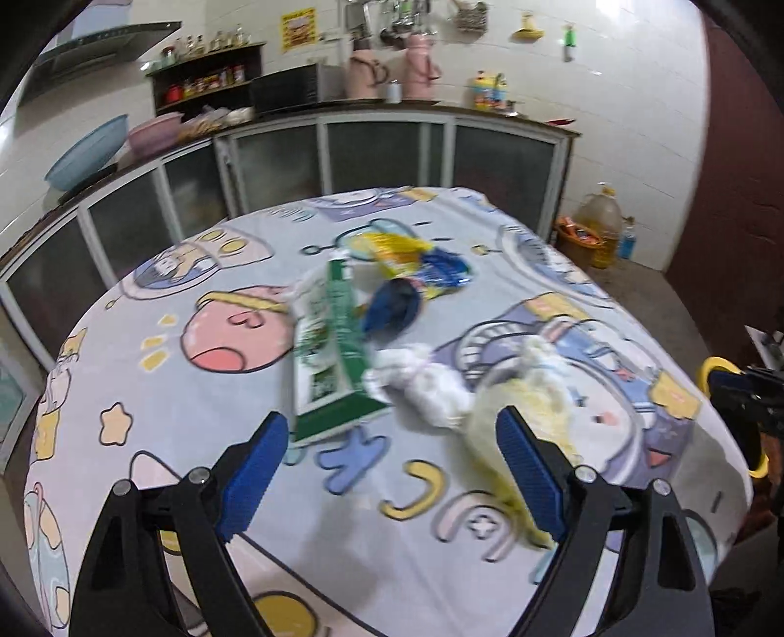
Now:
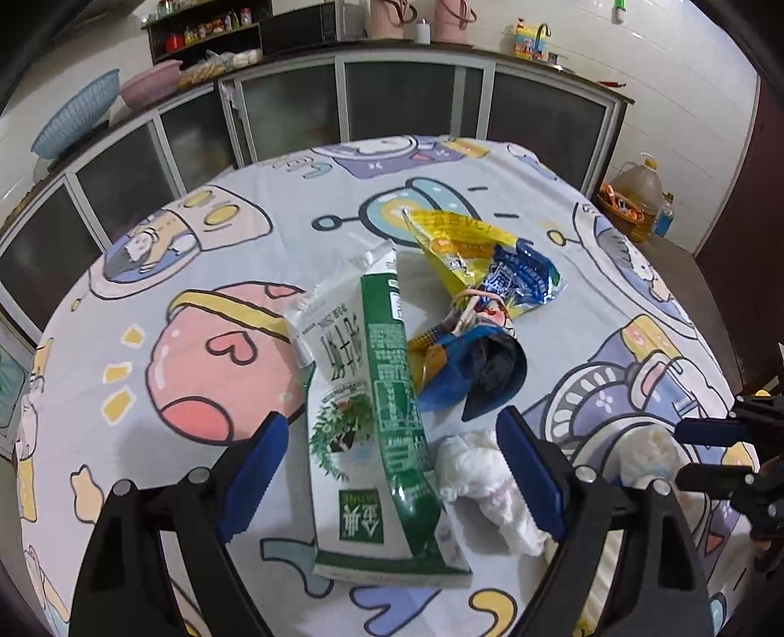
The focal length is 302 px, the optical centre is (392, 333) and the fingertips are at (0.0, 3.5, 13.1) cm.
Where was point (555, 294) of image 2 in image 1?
[469, 281]
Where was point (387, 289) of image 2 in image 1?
[344, 274]
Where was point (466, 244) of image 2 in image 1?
[404, 253]
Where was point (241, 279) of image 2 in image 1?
[251, 284]
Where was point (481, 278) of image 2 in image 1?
[411, 272]
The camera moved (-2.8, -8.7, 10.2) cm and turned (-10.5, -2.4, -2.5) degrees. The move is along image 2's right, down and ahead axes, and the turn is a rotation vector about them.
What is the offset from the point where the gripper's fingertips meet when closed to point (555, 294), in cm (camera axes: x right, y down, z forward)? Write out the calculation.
In image 1: (469, 281)
Lens distortion: significant, but it mostly cancels in the depth
With the camera's turn undone = (469, 281) rotated by (10.5, 2.4, 2.5) degrees = (490, 224)
Shift in y = 224 - 294 = -70 px
Pixels from centre = 224 - 333 = -109 px
Depth = (focal length * move down - pixels from centre * move ahead) / shift = (302 * (-8.7) - (-109) * 10.2) / (-70) = (-2627.4 - (-1111.8)) / (-70) = -1515.6 / (-70) = 21.7 cm
Right of the camera: about 13.2 cm
Down from the camera: about -3.2 cm
Offset = (right, down, depth) - fingertips = (13.2, -3.2, 21.7) - (0.0, 3.5, 13.1) = (13.2, -6.7, 8.6) cm
If I closed now, would that point be between the fingertips? no
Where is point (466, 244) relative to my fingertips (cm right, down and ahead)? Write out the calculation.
In image 1: (404, 253)
Lens distortion: small
With the camera's turn undone = (404, 253) rotated by (10.5, 2.4, 2.5) degrees = (423, 191)
Shift in y = 191 - 244 = -53 px
Pixels from centre = 191 - 333 = -142 px
Depth = (focal length * move down - pixels from centre * move ahead) / shift = (302 * (-8.7) - (-142) * 10.2) / (-53) = (-2627.4 - (-1448.4)) / (-53) = -1179 / (-53) = 22.2 cm
Right of the camera: about 5.8 cm
Down from the camera: about -7.0 cm
Offset = (right, down, depth) - fingertips = (5.8, -7.0, 22.2) - (0.0, 3.5, 13.1) = (5.8, -10.5, 9.1) cm
If I closed now, would that point be between the fingertips? no
